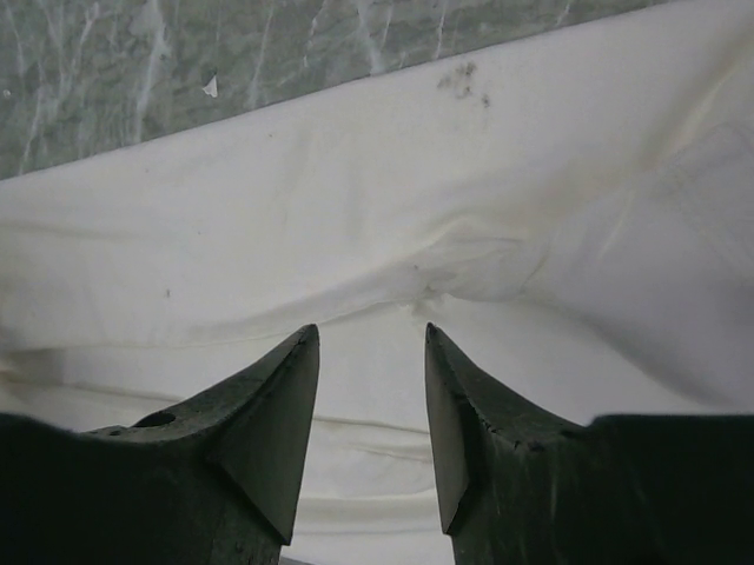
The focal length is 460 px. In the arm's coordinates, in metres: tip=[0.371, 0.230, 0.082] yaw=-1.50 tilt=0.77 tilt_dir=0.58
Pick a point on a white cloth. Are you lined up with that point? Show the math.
White cloth: pixel (524, 214)
Going straight down, the gripper lands at: (439, 292)
Error right in the picture ≈ 0.035 m
Error up in the picture ≈ 0.036 m
Picture right, in the arm's axes = (cos(yaw), sin(yaw)) = (cos(-1.50), sin(-1.50)) = (0.071, -0.997)
Picture up, in the arm's axes = (-sin(yaw), cos(yaw)) = (0.997, 0.071)
Move = error right × picture right + error up × picture up = 0.035 × (0.071, -0.997) + 0.036 × (0.997, 0.071) = (0.038, -0.032) m
Goal = tip + move = (0.371, 0.230) + (0.038, -0.032) = (0.409, 0.198) m
Distance to move = √(0.038² + (-0.032)²) = 0.050 m
Lined up (within 0.02 m)? 0.050 ≥ 0.02, so no
